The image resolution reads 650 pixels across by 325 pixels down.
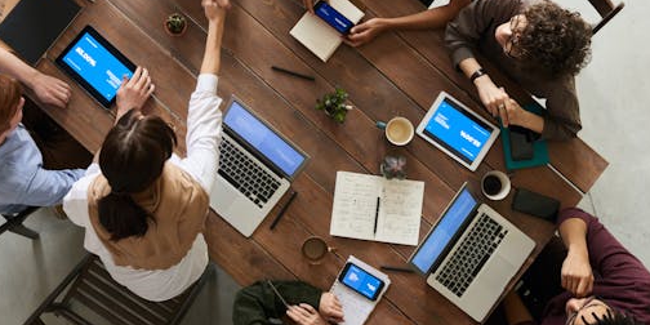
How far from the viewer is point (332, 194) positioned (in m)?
2.11

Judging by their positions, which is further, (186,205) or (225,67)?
(225,67)

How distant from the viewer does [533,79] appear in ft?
6.81

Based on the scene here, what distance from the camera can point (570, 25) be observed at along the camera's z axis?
1890 millimetres

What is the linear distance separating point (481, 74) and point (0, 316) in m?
2.40

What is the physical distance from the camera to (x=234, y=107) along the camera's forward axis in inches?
82.9

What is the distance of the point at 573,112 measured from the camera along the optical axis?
82.7 inches

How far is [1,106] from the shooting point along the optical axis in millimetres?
1786

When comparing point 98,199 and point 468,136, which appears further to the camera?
point 468,136

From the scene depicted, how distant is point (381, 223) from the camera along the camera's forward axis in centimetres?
210

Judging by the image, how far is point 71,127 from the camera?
6.84ft

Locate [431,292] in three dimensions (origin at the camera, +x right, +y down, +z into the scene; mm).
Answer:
(364, 443, 2093)

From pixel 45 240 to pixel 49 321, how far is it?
0.37 m

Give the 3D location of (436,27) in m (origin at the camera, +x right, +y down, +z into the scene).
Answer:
(0.41, -0.50, 2.23)

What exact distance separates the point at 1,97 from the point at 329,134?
1.05 meters

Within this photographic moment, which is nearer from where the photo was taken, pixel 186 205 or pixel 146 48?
pixel 186 205

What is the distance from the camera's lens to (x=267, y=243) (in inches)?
81.9

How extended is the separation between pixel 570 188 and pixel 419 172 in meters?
0.55

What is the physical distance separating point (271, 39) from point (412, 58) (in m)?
0.52

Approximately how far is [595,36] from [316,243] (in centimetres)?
202

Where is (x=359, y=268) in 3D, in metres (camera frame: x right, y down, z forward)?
(0.12, 0.36, 2.07)
